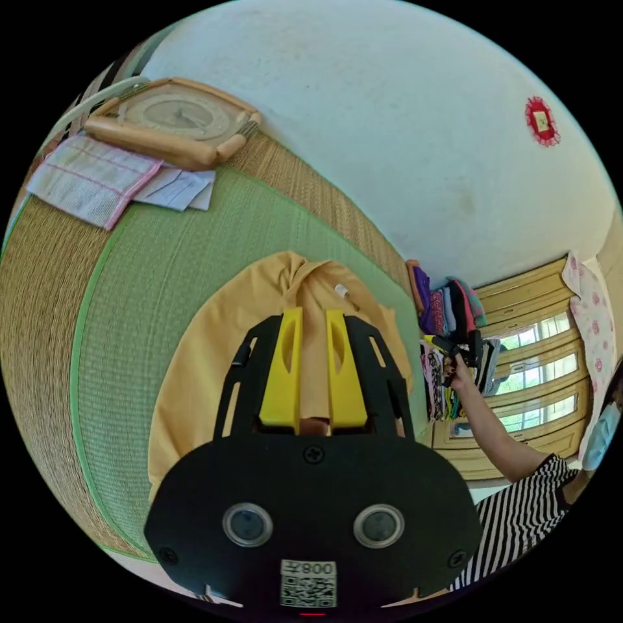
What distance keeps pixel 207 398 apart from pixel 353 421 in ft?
0.791

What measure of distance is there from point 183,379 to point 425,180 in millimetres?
1112

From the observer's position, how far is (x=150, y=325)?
192 mm

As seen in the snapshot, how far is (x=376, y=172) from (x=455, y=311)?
137.1 cm

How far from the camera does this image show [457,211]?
75.9 centimetres

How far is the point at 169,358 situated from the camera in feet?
0.669

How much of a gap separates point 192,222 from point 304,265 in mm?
253

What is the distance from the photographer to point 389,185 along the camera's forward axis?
690 mm

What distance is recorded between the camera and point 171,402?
18.3 cm

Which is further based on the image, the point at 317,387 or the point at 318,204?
the point at 318,204

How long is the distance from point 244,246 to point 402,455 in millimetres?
388

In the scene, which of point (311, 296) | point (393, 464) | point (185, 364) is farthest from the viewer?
point (311, 296)

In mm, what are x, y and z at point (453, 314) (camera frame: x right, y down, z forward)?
(1259, -33, 1372)

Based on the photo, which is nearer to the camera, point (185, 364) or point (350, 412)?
point (350, 412)

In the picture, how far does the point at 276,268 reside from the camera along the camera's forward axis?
36.2 centimetres

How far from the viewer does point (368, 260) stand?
748 millimetres

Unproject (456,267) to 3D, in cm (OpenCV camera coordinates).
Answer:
(125.8, -45.0, 128.7)

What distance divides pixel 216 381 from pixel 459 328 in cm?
182.0

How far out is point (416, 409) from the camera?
0.804 meters

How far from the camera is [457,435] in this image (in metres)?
1.423

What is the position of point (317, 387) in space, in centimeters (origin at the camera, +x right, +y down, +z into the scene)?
(0.7, 14.4, 36.7)

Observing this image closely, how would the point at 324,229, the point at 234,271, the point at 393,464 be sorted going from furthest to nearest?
the point at 324,229
the point at 234,271
the point at 393,464

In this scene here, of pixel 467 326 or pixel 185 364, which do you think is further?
pixel 467 326
